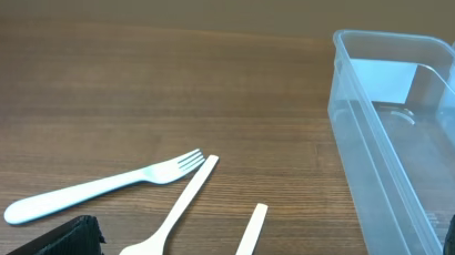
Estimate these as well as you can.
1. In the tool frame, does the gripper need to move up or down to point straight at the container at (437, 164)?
down
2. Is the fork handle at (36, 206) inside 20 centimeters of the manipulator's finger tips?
no
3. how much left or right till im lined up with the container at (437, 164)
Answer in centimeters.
right 17.3 centimeters
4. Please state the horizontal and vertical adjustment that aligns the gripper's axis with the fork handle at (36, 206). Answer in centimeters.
left 18.9 centimeters and down 12.4 centimeters
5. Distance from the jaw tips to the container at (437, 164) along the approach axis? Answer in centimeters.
about 24.4 centimeters
